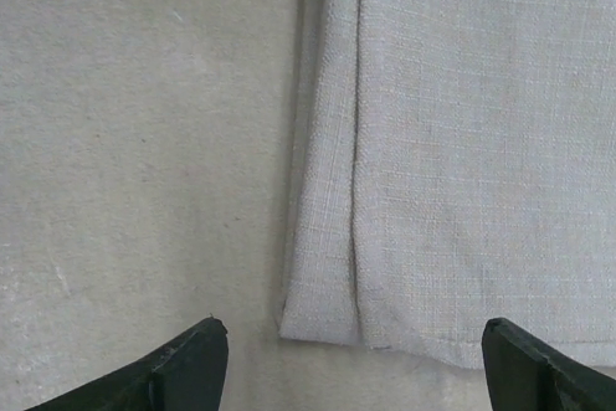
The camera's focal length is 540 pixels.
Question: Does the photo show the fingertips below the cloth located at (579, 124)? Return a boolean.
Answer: true

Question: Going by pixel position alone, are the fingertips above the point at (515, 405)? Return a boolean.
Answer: true

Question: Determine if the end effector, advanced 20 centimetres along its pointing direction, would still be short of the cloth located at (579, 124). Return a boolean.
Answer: false

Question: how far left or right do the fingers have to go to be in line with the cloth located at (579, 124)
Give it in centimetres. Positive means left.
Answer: -8.3

